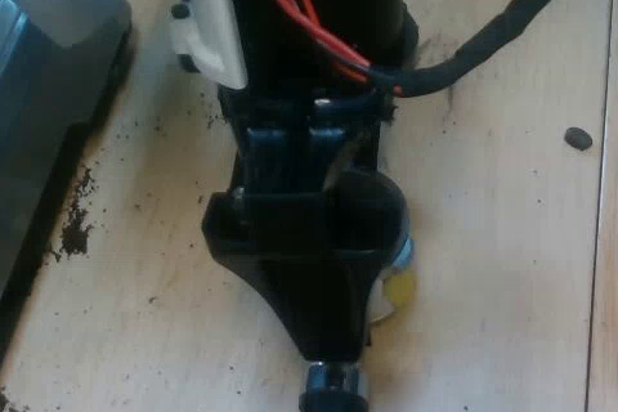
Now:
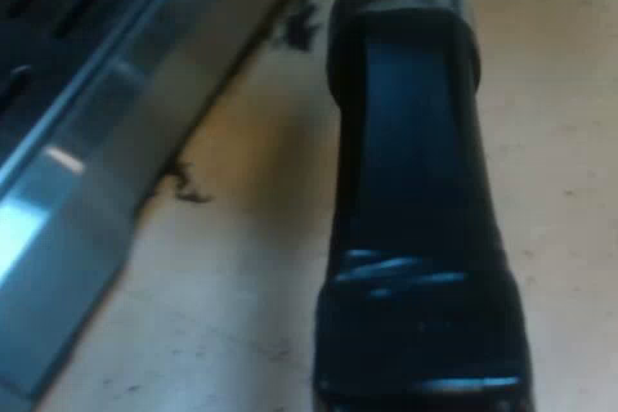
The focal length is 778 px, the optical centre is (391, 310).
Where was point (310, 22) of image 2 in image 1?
[83, 227]
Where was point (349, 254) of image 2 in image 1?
moved
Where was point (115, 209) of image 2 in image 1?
out of view
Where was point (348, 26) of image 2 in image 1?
moved
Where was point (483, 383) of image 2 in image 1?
moved
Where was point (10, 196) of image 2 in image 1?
out of view
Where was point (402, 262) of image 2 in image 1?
moved
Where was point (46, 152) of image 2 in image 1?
out of view
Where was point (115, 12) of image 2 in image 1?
out of view
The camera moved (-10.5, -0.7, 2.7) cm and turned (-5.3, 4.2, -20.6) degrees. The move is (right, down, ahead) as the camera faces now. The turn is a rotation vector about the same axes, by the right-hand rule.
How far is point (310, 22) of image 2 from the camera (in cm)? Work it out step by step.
Match in image 1: (83, 227)
Lens distortion: small
Without the rotation = (83, 227) rotated by (5.3, -4.2, 20.6) degrees = (74, 31)
Parallax in x = 74 − 310 = -236 px
Pixels from centre = 74 − 391 = -317 px
Depth = (focal length × move right − pixels from centre × move ahead) ÷ parallax = (778 × (-10.5) − (-317) × 2.7) ÷ (-236) = (-8169 − (-855.9)) ÷ (-236) = -7313.1 ÷ (-236) = 31.0 cm
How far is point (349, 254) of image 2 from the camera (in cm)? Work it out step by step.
Match in image 1: it moved, so can't triangulate
Estimated depth ≈ 10.5 cm
